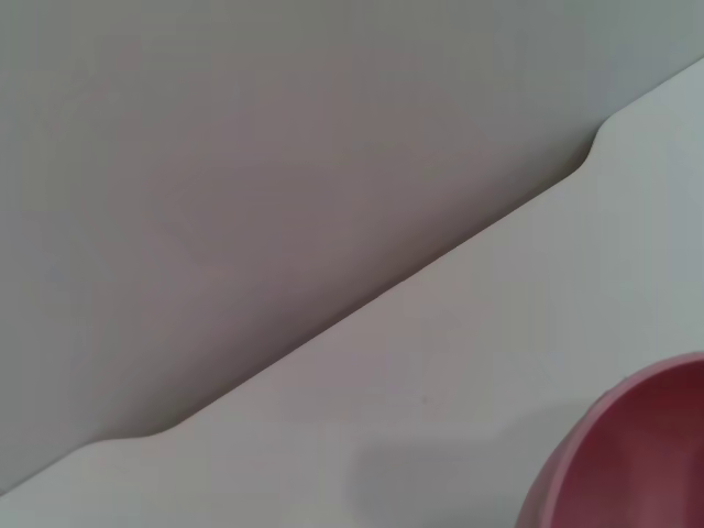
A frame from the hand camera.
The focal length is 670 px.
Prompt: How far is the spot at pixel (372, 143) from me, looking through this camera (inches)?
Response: Around 14.2 inches

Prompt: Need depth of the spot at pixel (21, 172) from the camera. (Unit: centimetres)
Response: Around 26.5 centimetres

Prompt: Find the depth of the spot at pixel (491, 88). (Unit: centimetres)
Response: Around 39.0 centimetres

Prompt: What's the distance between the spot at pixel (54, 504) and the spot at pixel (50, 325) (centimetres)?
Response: Around 11.6 centimetres

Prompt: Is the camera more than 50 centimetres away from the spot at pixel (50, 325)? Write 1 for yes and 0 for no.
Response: 0

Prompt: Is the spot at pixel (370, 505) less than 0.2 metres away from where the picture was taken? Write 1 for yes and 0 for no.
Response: 0

